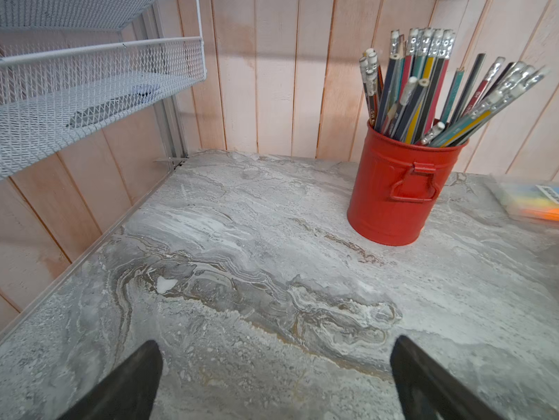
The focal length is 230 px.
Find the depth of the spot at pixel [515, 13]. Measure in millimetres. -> 337 millimetres
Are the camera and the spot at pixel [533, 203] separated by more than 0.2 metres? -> Yes
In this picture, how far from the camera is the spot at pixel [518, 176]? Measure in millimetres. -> 443 millimetres
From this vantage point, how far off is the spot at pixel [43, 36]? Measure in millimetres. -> 240 millimetres
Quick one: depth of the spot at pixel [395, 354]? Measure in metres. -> 0.090 metres
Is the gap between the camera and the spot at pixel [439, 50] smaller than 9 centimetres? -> No
